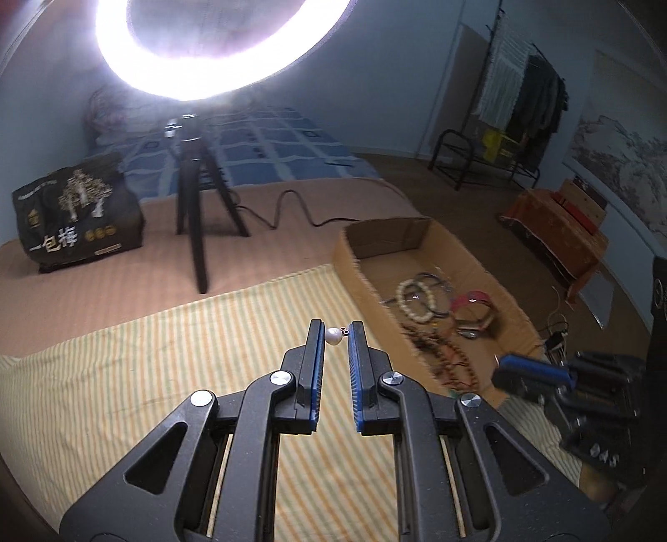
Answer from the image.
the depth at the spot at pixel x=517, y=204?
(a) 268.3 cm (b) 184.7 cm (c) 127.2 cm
c
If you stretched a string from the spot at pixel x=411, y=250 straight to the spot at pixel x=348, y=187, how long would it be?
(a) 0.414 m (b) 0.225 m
b
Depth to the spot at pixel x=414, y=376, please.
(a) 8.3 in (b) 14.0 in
a
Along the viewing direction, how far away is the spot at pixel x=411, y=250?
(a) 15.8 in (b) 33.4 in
a
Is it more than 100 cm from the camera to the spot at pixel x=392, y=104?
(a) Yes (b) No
a
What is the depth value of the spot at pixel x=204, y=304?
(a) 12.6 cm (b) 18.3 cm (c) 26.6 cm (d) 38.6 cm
c
